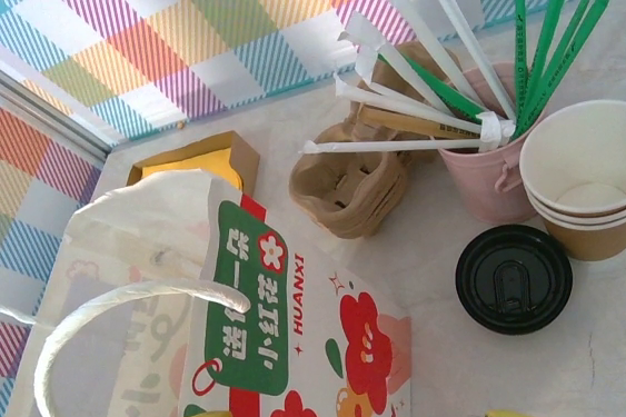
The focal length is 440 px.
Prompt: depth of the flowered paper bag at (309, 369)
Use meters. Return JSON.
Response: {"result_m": 0.251}

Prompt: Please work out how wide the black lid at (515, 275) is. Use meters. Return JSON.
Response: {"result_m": 0.090}

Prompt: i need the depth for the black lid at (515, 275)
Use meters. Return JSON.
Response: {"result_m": 0.370}

